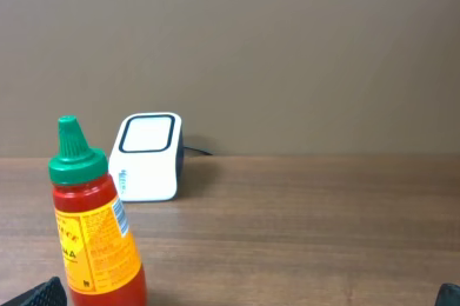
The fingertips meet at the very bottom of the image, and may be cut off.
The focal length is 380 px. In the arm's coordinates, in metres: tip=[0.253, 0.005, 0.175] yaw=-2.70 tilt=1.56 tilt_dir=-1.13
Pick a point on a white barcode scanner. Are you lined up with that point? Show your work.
White barcode scanner: at (147, 155)
Going straight down, the gripper lands: below the picture
Offset right in the picture ~ -0.141 m
Offset up in the picture ~ 0.391 m
Picture right, in the arm's axes = (cos(yaw), sin(yaw)) = (cos(-2.70), sin(-2.70)) = (-0.904, -0.427)
Picture up, in the arm's axes = (-sin(yaw), cos(yaw)) = (0.427, -0.904)
Move = offset right * picture right + offset up * picture up = -0.141 * (-0.904, -0.427) + 0.391 * (0.427, -0.904) = (0.294, -0.293) m
Goal = tip + move = (0.253, 0.005) + (0.294, -0.293) = (0.547, -0.288) m
Distance to move = sqrt(0.294**2 + (-0.293)**2) = 0.415 m
Lined up (within 0.02 m)? 0.415 >= 0.02, so no
